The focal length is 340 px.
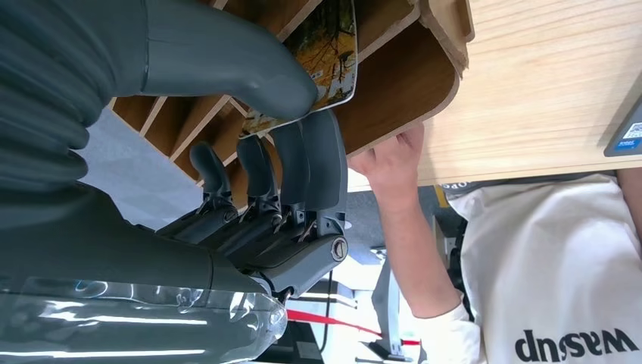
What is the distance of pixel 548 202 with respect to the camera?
701mm

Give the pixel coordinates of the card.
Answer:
[329, 45]

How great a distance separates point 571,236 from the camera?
0.67m

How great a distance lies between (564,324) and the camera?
629mm

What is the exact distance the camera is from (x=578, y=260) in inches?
25.69

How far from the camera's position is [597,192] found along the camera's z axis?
2.241 ft

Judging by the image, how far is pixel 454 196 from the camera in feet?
2.74

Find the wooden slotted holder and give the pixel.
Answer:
[401, 91]

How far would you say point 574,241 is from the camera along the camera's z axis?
66.5 cm

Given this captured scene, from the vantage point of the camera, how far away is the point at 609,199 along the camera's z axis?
674 mm
